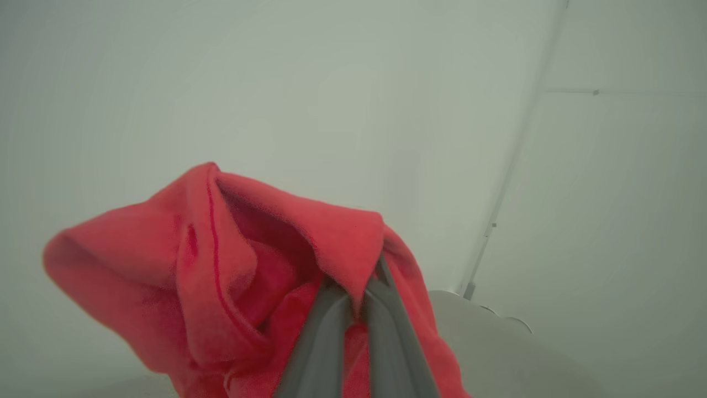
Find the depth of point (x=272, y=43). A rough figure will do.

41 centimetres

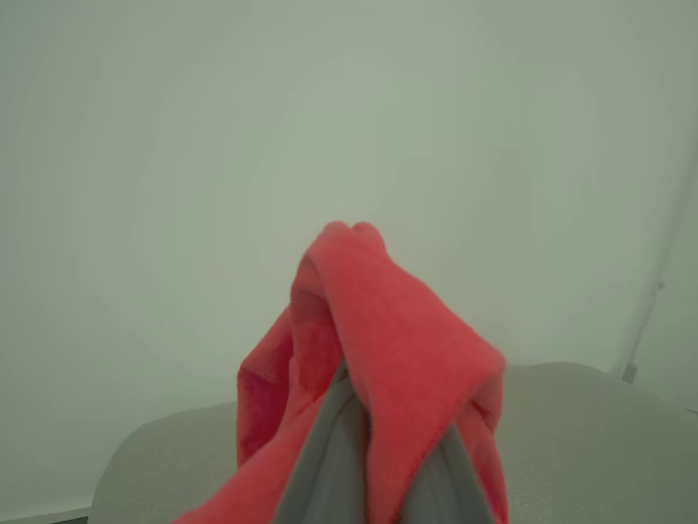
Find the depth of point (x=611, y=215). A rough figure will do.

86 centimetres

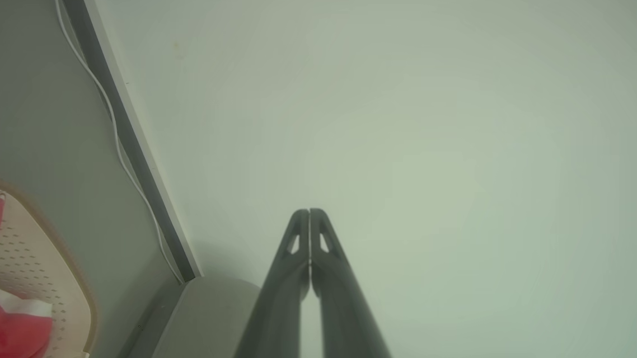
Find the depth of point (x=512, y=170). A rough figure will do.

68 centimetres

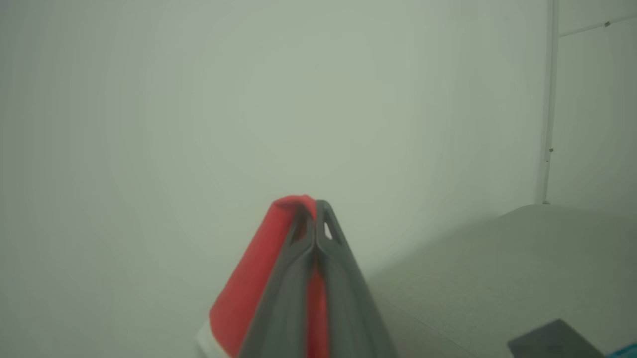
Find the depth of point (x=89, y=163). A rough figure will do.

41 centimetres

